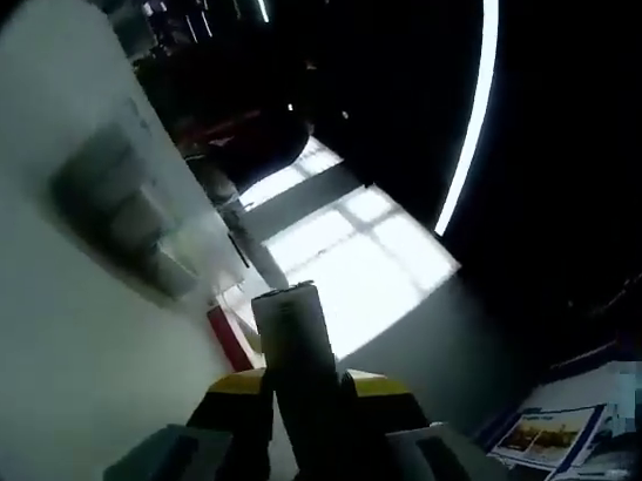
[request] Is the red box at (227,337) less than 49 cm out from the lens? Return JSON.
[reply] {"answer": true}
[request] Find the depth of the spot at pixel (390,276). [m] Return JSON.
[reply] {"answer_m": 2.726}
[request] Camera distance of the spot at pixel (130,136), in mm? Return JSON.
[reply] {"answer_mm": 132}
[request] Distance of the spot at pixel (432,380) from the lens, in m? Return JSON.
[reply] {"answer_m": 1.964}
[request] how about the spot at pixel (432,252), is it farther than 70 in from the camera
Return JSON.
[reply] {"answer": true}
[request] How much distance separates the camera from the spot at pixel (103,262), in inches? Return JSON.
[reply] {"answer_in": 5.3}
